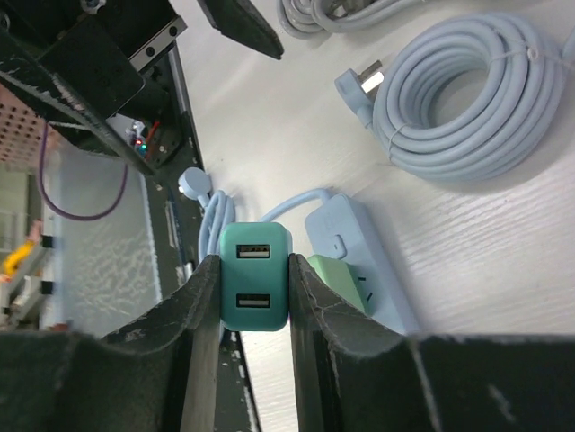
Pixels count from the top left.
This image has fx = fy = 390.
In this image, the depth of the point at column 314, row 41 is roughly 38.3 centimeters.
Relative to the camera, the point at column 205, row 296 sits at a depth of 9.9 centimeters.
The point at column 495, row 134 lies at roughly 22.1 centimeters from the camera.
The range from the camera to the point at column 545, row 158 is 23.8 centimeters.
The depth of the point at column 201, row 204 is 44.2 centimeters.
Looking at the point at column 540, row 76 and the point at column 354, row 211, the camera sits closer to the point at column 540, row 76.
